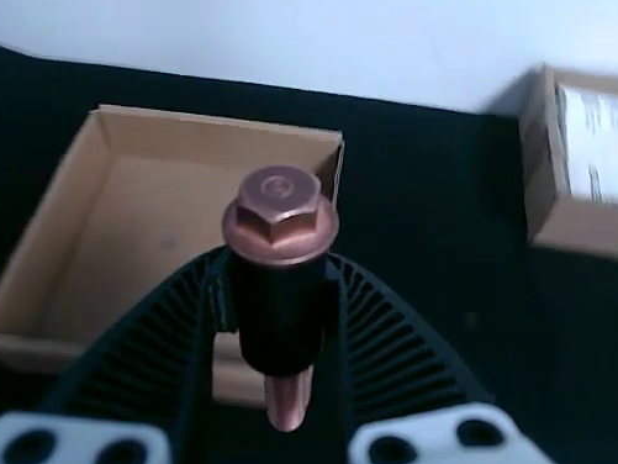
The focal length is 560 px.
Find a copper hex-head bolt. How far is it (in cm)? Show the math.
Location: (280, 222)
Opposite edges: (257, 263), (310, 172)
Span in the image = √((310 − 257)² + (263 − 172)²) = 105 px
Actual span ≈ 2.0 cm
Depth = focal length × actual span / span in the image = 560 × 2.0 / 105 = 10.7 cm
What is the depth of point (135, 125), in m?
0.351
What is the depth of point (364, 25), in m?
0.366
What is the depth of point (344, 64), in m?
0.393
